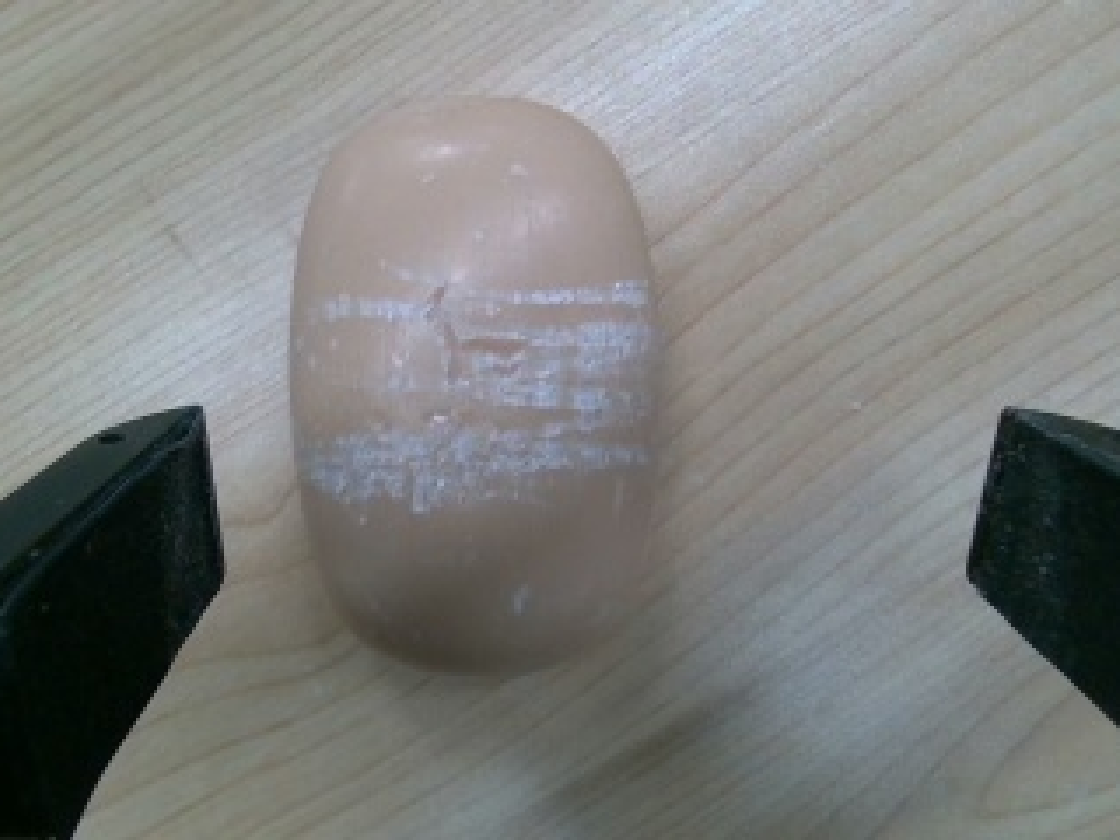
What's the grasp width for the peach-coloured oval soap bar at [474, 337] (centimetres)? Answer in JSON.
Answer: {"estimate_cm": 5}
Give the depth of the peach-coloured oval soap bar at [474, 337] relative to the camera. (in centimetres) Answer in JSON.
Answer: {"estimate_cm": 11}
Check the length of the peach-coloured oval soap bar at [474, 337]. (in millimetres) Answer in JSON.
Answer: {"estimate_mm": 86}
